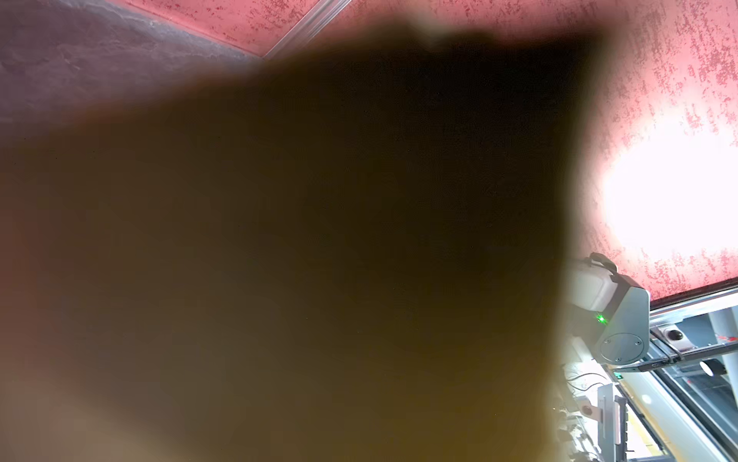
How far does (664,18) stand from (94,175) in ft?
3.094

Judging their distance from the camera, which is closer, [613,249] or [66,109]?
[66,109]

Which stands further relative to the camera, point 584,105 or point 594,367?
point 584,105

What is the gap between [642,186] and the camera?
613 millimetres

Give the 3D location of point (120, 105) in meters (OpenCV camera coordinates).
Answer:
(-0.270, -0.127, 0.285)

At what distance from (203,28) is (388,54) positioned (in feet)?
1.289

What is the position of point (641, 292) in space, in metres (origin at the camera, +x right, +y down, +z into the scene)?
(0.362, 0.077, 0.341)

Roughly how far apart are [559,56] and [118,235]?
2.663 feet

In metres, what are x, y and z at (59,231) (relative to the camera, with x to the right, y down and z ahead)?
(-0.242, 0.002, 0.204)

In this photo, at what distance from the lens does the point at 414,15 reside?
1.970 ft

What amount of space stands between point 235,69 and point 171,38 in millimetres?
122

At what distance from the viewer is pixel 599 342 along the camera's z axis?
35.4 centimetres

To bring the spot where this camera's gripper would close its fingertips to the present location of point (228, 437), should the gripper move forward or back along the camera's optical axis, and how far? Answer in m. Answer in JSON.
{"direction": "back", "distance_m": 0.031}

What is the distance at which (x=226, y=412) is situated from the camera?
0.246m

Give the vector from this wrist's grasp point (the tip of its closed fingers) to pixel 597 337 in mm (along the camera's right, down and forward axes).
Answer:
(323, 90, 266)

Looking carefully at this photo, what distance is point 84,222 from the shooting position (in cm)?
21.9

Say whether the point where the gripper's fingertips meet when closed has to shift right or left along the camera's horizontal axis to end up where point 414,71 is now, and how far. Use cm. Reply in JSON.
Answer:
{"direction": "right", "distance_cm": 11.9}

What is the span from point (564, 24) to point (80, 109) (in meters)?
0.812

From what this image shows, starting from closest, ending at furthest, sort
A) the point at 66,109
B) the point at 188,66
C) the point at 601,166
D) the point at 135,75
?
the point at 66,109
the point at 135,75
the point at 188,66
the point at 601,166

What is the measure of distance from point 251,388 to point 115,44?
15.97 inches

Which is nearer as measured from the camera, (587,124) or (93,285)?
(93,285)

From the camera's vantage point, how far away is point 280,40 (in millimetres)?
645

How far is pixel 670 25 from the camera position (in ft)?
1.676

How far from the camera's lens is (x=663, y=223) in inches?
24.75

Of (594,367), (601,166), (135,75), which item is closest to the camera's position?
(135,75)

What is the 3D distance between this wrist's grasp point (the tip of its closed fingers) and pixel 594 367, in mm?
446

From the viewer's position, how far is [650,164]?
23.45 inches
